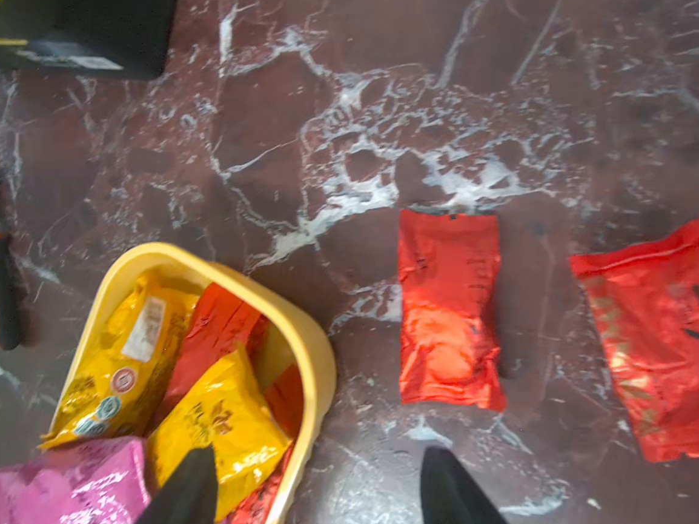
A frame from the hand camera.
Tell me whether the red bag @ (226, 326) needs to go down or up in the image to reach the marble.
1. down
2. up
2

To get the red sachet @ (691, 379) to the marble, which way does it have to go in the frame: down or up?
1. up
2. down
1

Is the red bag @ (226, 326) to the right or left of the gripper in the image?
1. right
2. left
2

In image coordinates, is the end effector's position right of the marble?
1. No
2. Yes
1

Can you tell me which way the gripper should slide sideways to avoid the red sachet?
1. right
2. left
2

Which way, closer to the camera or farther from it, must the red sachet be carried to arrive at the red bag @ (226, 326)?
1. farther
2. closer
1

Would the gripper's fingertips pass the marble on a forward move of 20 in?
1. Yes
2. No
1

